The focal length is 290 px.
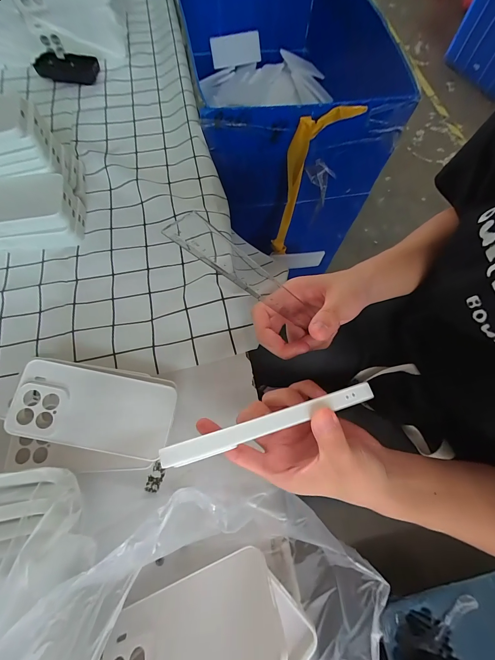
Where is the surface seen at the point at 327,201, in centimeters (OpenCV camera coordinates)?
(19.2, -30.9, 68.6)

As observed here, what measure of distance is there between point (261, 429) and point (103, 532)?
165mm

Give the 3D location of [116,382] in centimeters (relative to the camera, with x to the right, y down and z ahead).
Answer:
(-13.3, 5.3, 29.1)

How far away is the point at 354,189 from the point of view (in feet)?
2.202

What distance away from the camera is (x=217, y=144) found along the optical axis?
51.5 cm

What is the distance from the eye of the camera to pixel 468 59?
1.467 m

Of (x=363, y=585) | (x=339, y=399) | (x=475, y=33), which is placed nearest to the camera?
(x=339, y=399)

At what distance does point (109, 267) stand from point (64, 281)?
6.0cm

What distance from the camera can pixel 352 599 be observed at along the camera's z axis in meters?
0.245

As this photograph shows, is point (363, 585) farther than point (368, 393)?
Yes

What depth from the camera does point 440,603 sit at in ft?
2.280

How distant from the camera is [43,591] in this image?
19.7 centimetres

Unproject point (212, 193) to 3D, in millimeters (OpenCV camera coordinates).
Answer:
(-54, -210, 439)

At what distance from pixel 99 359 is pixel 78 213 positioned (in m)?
0.221

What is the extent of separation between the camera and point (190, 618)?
23.1 cm

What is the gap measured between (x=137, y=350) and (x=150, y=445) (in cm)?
11.3

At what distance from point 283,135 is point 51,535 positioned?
0.627 m

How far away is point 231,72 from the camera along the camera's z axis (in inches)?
34.16

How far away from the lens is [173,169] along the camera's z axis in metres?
0.465

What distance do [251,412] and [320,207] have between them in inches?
23.92

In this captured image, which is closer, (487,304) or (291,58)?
(487,304)

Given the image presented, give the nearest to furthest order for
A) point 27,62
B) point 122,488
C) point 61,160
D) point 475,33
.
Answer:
point 122,488, point 61,160, point 27,62, point 475,33

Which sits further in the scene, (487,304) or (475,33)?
(475,33)
